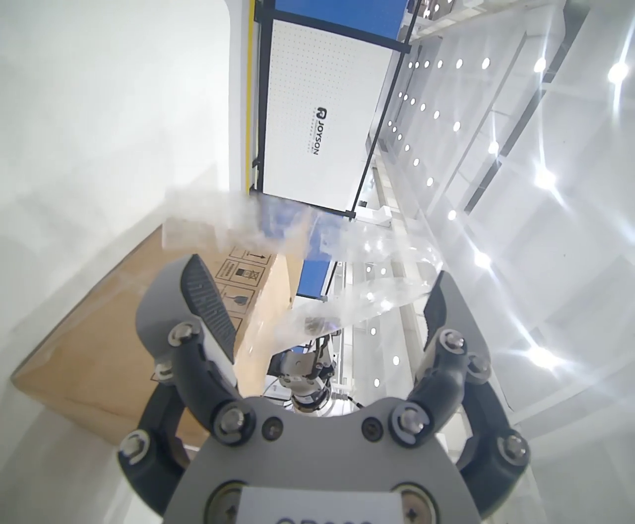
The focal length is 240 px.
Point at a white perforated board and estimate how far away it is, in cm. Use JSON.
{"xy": [316, 68], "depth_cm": 187.3}
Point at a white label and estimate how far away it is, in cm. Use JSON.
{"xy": [261, 504], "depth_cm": 4.5}
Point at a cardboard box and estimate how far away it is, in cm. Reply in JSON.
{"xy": [91, 370], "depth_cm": 17.4}
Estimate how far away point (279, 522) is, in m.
0.043
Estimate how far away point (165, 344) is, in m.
0.077
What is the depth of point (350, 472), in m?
0.051
